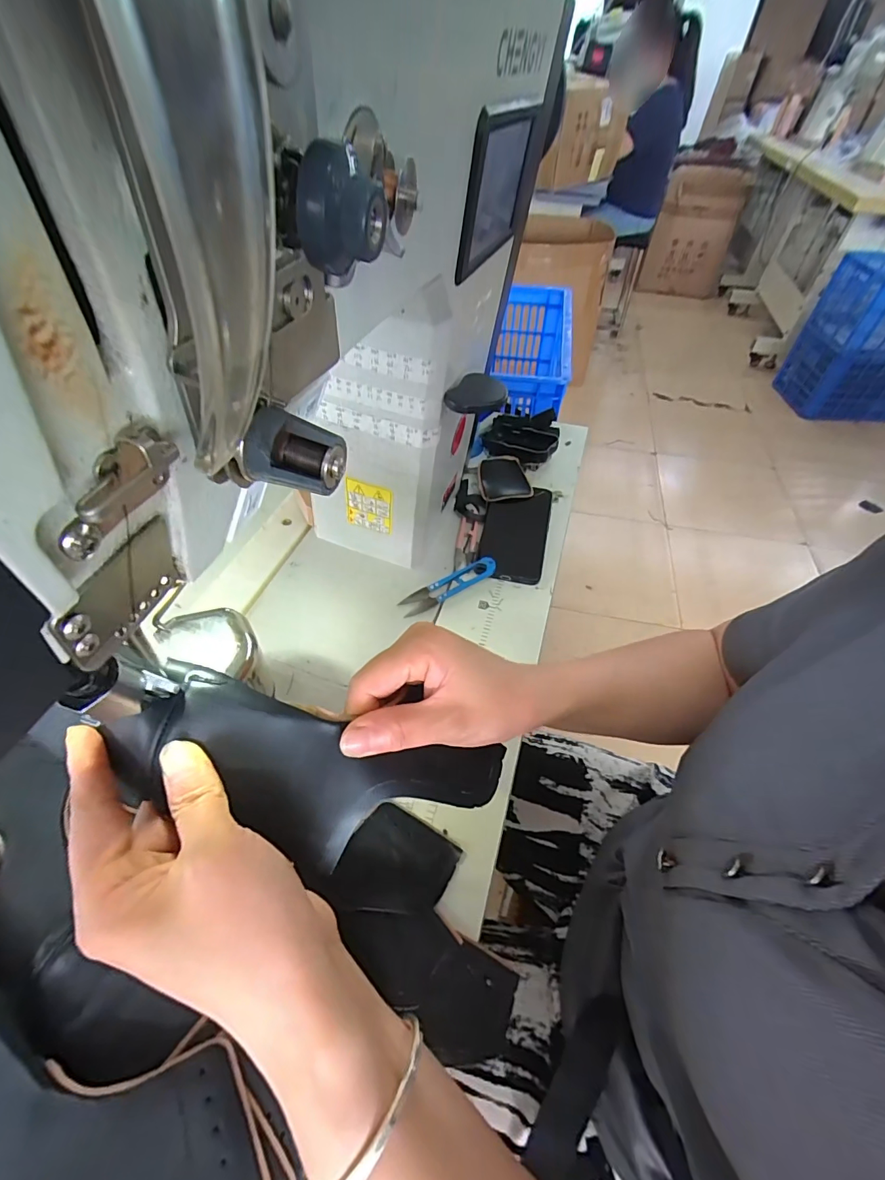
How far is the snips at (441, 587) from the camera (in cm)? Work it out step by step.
Edges: (405, 610), (496, 562)
Real size: about 11.3 cm
Apparent size = sqrt((496 - 405)^2 + (610 - 562)^2) = 103 px
Focal length: about 450 px
Depth = focal length * real size / apparent size = 450 * 11.3 / 103 = 49.4 cm
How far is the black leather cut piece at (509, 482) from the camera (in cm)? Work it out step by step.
Edges: (478, 486), (531, 486)
Real size: about 7.1 cm
Apparent size = 531 - 478 = 53 px
Depth = focal length * real size / apparent size = 450 * 7.1 / 53 = 60.3 cm
